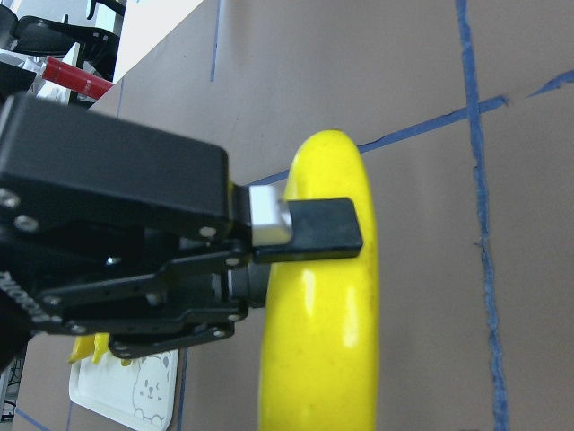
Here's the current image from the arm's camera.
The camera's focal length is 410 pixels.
In this picture, how far from the camera is the spot at pixel (x=399, y=397)? (in cm)
Answer:
The camera is 32.6 cm from the spot at pixel (x=399, y=397).
Does the spot at pixel (x=528, y=404) or the spot at pixel (x=40, y=175) sit farther from the camera?
Answer:
I'd go with the spot at pixel (x=528, y=404).
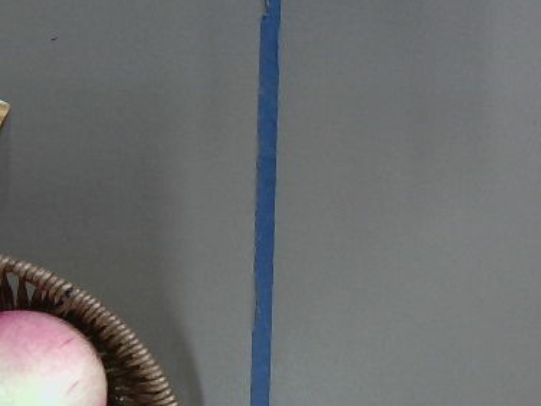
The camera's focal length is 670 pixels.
In this picture, how far from the camera is the spot at pixel (x=452, y=118)? (in cm)
Answer:
The camera is 34.0 cm from the spot at pixel (x=452, y=118).
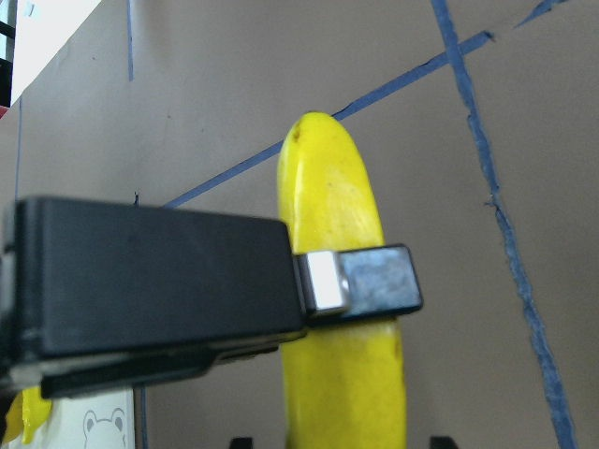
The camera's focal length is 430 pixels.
In this picture, how far from the camera is the spot at pixel (x=268, y=102)? (in cm)
Answer:
The camera is 40.8 cm from the spot at pixel (x=268, y=102).
